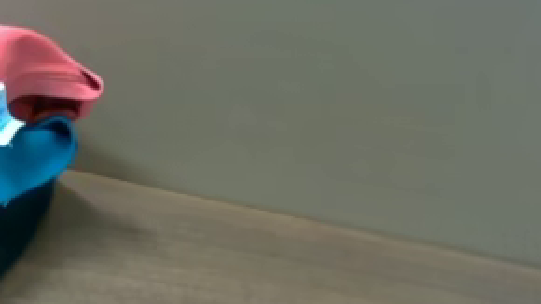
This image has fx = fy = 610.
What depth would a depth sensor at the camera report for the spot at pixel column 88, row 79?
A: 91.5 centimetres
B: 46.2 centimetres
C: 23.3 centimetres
B
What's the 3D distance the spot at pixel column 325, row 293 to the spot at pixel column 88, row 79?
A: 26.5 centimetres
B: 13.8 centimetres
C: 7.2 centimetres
A
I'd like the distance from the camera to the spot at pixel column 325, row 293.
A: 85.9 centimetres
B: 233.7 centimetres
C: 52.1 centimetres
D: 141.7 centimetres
C
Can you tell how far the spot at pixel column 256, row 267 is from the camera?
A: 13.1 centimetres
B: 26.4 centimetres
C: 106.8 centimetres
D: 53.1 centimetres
D
